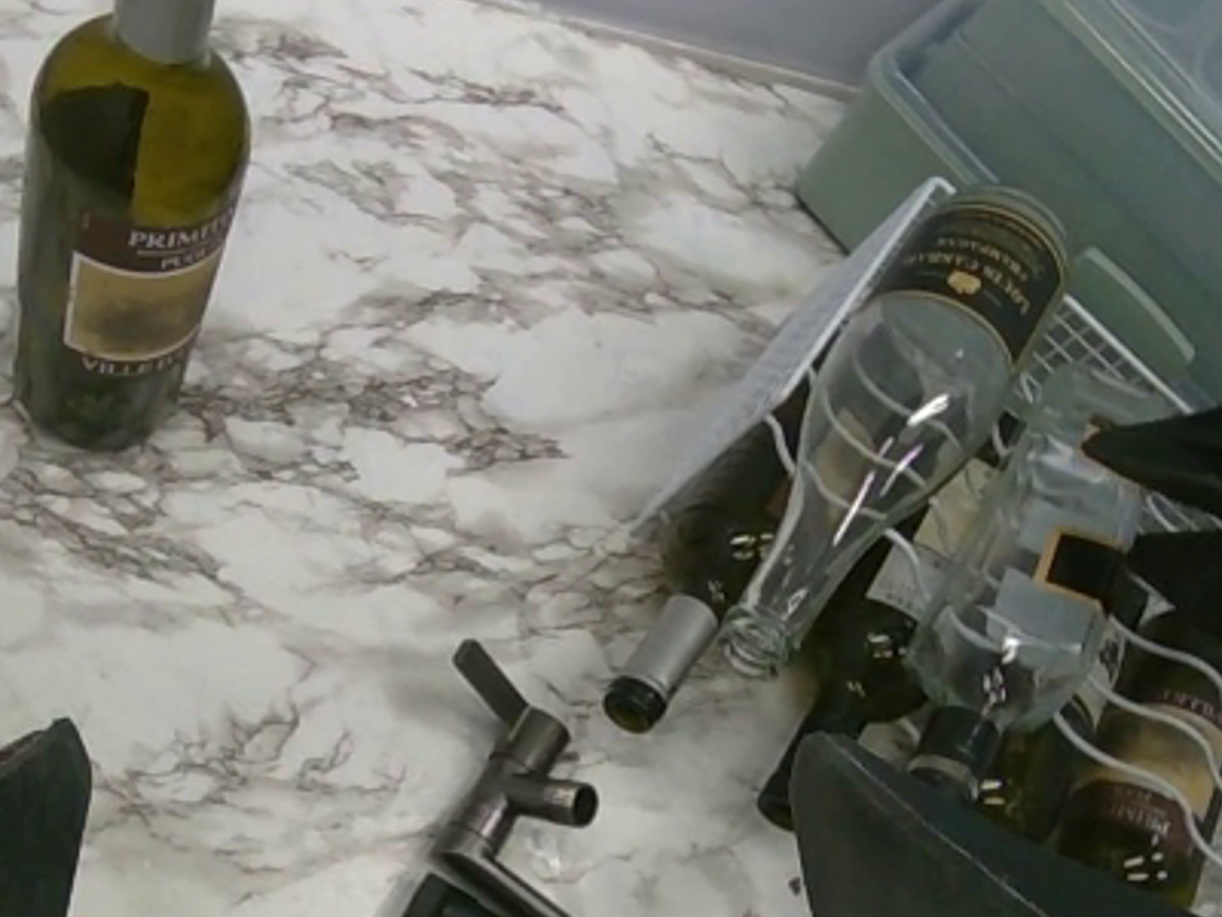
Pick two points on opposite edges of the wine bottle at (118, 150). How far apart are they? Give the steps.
Physical size ≈ 7.2 cm
Edges: (30, 144), (246, 160)
Size in the image = √((246 − 30)² + (160 − 144)²) = 217 px
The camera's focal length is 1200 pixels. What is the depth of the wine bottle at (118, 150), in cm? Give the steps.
Distance from the camera = focal length × physical size / size in the image = 1200 × 7.2 / 217 = 39.8 cm
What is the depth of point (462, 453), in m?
0.63
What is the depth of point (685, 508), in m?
0.64
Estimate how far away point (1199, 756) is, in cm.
64.0
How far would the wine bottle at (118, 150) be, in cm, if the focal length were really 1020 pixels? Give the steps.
Distance from the camera = focal length × physical size / size in the image = 1020 × 7.2 / 217 = 33.8 cm
